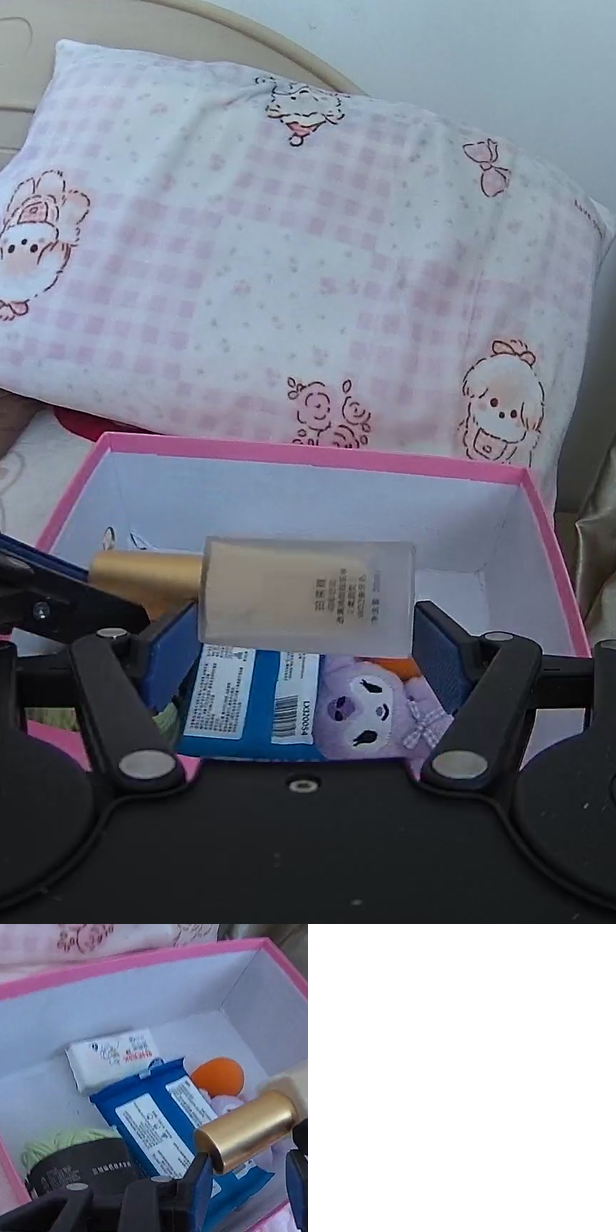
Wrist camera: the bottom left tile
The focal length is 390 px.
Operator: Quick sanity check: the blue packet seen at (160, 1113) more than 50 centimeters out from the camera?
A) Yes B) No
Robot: B
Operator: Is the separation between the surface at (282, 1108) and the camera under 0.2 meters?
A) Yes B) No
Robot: A
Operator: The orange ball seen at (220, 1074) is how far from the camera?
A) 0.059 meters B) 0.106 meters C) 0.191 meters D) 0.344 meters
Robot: D
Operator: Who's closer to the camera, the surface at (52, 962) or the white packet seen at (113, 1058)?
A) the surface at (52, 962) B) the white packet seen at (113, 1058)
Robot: B
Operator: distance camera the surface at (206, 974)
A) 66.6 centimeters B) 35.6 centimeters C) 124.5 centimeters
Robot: B
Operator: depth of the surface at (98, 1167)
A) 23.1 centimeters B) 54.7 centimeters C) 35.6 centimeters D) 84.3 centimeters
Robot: A
